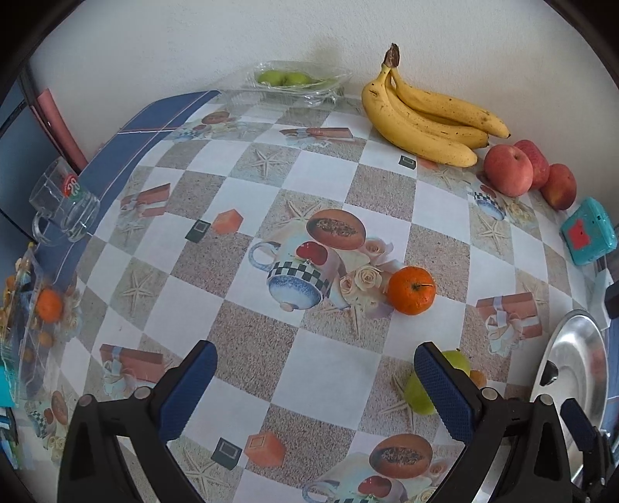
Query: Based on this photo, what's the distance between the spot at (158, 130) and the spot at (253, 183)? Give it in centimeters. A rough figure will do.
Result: 29
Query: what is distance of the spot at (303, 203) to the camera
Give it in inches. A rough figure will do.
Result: 9
